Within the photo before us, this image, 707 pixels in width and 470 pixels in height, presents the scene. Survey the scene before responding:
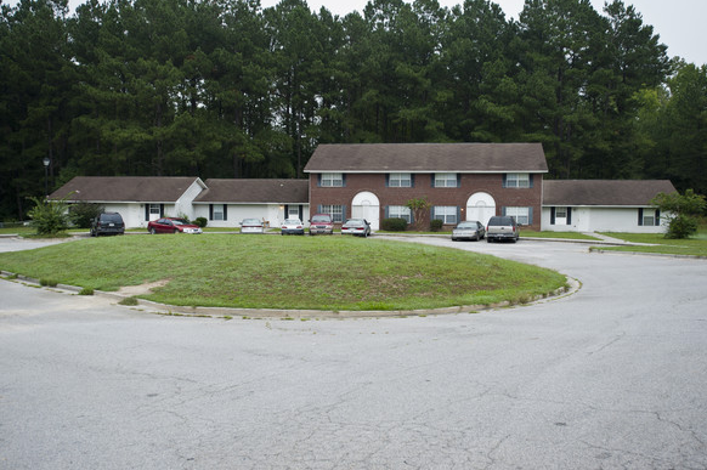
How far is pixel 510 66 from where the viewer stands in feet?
219

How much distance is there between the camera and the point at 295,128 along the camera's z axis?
7035 centimetres

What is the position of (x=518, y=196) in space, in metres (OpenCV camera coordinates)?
(14.52, -3.43, 47.39)

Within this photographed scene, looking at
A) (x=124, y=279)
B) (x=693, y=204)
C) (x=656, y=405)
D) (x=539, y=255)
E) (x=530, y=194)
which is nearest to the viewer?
(x=656, y=405)

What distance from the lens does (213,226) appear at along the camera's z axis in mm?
53337

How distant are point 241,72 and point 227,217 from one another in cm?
2054

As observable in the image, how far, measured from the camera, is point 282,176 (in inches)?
2722

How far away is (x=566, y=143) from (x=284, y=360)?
61852 mm

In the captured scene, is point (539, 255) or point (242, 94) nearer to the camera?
point (539, 255)

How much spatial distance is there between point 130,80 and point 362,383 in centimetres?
6126

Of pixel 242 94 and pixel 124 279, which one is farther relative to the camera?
pixel 242 94

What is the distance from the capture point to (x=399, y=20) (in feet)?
225

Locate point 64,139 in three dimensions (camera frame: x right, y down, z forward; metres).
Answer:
(-36.42, -12.12, 67.94)

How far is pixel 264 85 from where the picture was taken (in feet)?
203

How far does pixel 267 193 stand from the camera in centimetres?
5368

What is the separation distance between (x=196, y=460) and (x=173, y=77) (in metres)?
61.6

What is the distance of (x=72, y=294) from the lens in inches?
570

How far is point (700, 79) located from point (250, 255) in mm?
69201

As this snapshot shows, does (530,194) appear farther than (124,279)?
Yes

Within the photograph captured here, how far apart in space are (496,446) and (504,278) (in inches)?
461

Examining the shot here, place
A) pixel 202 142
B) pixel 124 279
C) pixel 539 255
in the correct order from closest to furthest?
pixel 124 279, pixel 539 255, pixel 202 142

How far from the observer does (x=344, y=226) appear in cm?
3940

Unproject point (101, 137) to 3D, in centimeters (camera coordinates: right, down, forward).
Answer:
(-2902, -1119, 6195)
